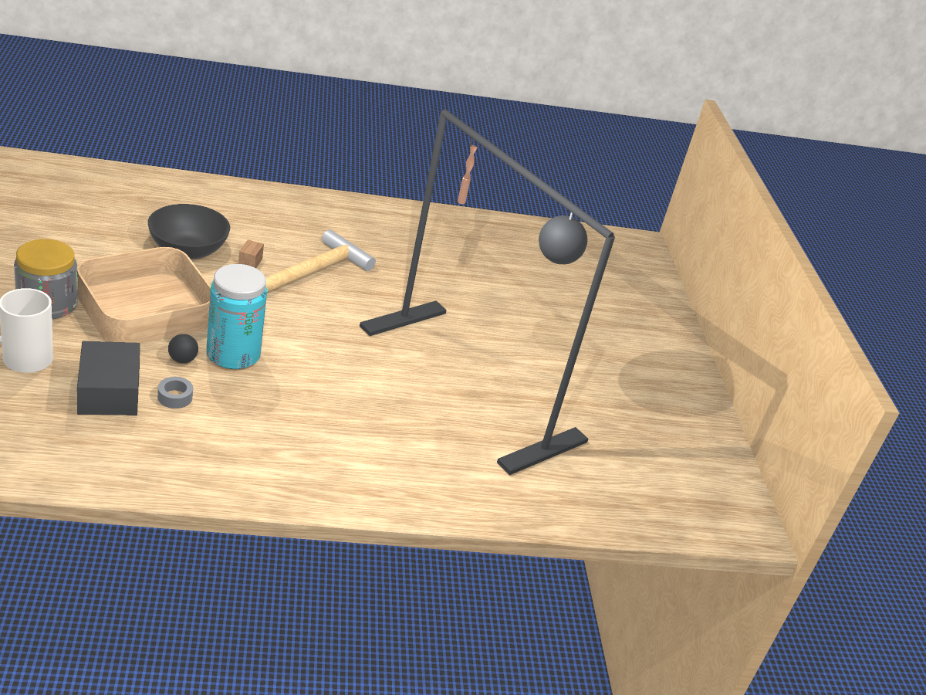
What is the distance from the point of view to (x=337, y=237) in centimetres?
201.0

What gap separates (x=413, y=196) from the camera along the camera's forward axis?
3.819 metres

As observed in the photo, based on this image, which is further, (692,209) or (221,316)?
(692,209)

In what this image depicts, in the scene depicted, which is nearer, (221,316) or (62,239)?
(221,316)

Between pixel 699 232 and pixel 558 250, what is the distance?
0.690 m

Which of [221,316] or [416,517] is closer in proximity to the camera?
[416,517]

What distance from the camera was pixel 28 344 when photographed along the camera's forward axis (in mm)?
1580

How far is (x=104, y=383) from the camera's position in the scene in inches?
60.92

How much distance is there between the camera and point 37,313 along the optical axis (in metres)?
1.625

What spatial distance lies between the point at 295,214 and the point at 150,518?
0.805 meters

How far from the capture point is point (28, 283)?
1667 mm

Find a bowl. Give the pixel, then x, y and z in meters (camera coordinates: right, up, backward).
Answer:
(189,228), at (-0.481, 0.208, -1.966)

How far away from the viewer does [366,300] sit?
1.918 metres

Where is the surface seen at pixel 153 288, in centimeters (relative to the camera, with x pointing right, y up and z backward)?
(-50.4, 9.6, -182.3)

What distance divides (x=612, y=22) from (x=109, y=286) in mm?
3146

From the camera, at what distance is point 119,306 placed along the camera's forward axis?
5.803 feet

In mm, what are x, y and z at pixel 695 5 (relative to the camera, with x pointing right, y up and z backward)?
(929, 1366, -4464)

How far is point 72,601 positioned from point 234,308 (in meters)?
0.946
